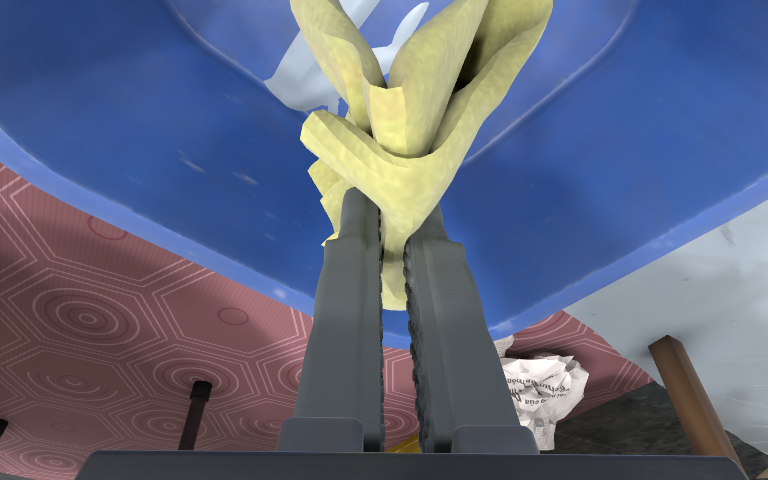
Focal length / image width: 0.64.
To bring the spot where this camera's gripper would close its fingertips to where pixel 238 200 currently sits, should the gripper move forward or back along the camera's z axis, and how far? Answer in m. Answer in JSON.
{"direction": "forward", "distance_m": 0.142}

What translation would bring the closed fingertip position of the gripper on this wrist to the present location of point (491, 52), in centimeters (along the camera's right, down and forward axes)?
(3.5, -5.5, 0.3)

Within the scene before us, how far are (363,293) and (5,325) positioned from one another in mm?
672

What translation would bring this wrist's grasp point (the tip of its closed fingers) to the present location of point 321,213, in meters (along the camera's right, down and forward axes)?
(-0.047, -0.009, 0.185)

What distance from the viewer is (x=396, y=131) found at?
0.11 metres

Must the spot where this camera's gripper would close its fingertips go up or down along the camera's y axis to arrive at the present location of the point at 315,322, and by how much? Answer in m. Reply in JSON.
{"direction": "down", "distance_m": 0.027}

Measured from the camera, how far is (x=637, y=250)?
0.935 ft

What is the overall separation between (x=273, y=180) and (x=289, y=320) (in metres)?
0.29

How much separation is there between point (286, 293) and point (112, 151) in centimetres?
12.6

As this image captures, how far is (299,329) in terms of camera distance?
23.88 inches

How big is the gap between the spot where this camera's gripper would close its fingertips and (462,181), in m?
0.26

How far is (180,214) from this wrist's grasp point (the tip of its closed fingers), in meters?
0.16

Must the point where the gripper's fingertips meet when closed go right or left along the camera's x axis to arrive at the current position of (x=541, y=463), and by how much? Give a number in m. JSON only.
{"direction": "right", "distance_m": 0.017}

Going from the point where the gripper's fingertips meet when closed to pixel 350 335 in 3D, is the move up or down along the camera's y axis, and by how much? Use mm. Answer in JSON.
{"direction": "down", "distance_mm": 29}

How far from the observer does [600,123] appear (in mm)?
334

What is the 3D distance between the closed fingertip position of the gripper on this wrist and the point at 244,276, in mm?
161

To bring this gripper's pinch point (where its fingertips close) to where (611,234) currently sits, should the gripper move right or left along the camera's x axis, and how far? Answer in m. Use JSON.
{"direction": "right", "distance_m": 0.136}

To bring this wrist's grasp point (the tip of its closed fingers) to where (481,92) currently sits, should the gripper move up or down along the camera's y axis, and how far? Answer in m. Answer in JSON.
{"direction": "up", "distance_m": 0.027}

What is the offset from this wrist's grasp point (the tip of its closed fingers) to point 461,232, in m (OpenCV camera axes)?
(0.059, 0.004, 0.222)

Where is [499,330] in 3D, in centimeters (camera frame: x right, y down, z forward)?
(8.0, 6.3, 34.3)
